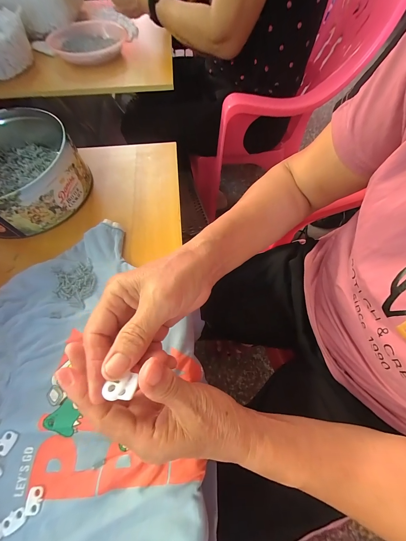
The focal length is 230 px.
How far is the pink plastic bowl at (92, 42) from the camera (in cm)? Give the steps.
Edge pixels: (46, 43), (128, 36)
True size ≈ 22.1 cm
Apparent size = √((128 − 46)² + (43 − 36)²) = 82 px
Depth = focal length × true size / apparent size = 230 × 22.1 / 82 = 62.0 cm
